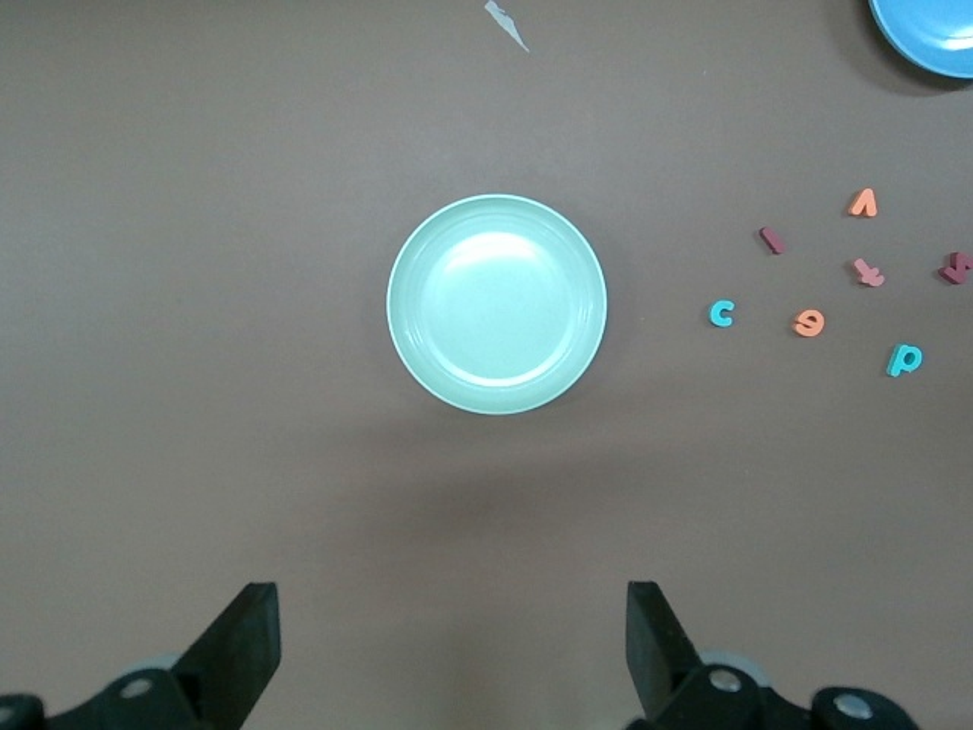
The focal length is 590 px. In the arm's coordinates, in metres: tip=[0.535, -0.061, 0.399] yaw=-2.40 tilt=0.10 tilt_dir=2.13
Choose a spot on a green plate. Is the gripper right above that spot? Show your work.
Green plate: at (497, 300)
Going straight down, the gripper lands at: (488, 359)
Error right in the image ≈ 0.010 m
Error up in the image ≈ 0.056 m
Image right, in the arm's axes = (cos(yaw), sin(yaw)) = (cos(-2.40), sin(-2.40)) = (-0.737, -0.675)
Image up, in the arm's axes = (-sin(yaw), cos(yaw)) = (0.675, -0.737)
Move = error right × image right + error up × image up = 0.010 × (-0.737, -0.675) + 0.056 × (0.675, -0.737) = (0.030, -0.048) m
Goal = tip + move = (0.535, -0.061) + (0.030, -0.048) = (0.565, -0.109) m
Length of the move = √(0.030² + (-0.048)²) = 0.057 m
Lined up (within 0.02 m)? 0.057 ≥ 0.02, so no
